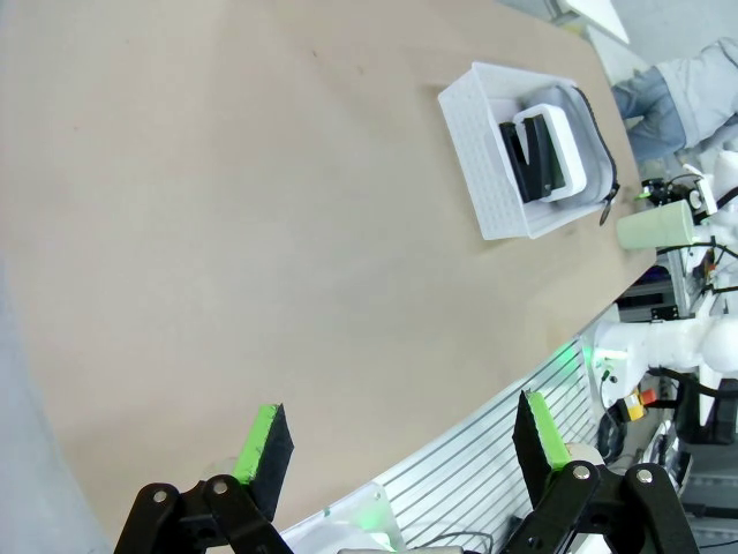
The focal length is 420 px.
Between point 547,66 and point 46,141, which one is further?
point 547,66

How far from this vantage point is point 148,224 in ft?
0.97

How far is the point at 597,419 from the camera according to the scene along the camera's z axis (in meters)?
0.90

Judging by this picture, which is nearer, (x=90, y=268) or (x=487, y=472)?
(x=90, y=268)

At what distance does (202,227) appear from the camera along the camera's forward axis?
1.049 ft

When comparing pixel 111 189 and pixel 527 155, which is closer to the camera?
pixel 111 189

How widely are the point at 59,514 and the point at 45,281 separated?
0.609ft

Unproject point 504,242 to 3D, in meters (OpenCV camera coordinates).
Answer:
(0.177, -0.053, 0.527)

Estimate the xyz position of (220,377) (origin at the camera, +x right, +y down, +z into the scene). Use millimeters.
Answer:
(-119, 76, 316)

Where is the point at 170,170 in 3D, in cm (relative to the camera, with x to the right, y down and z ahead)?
(-16.2, -9.2, 30.7)

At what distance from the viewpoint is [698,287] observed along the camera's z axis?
175.2cm

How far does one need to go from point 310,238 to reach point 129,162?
0.17 meters

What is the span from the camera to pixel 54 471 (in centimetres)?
24.0

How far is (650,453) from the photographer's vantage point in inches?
35.70

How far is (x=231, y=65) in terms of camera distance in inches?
13.50

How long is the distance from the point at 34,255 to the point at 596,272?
78.8 centimetres

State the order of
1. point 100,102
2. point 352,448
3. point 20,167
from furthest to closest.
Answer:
point 352,448 → point 100,102 → point 20,167

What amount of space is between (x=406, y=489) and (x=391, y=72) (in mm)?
567

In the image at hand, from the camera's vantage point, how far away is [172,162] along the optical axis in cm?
30.9

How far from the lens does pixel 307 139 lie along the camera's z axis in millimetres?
381

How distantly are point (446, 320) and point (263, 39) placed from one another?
356mm

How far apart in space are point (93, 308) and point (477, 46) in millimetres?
609

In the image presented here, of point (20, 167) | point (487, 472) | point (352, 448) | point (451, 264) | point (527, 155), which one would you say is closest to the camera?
point (20, 167)
